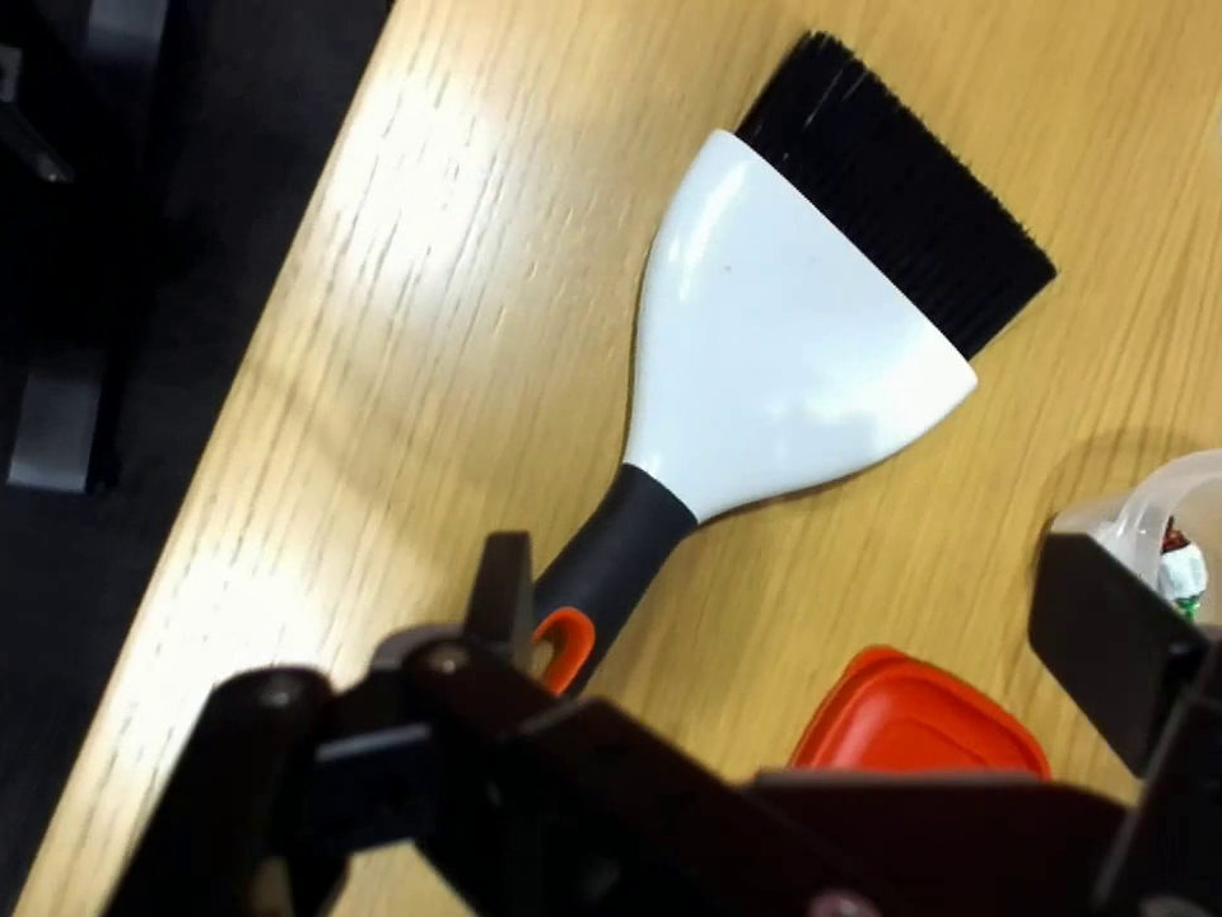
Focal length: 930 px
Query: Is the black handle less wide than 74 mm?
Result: Yes
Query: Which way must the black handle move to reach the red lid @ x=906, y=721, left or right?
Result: Right
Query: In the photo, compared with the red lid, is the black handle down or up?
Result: Up
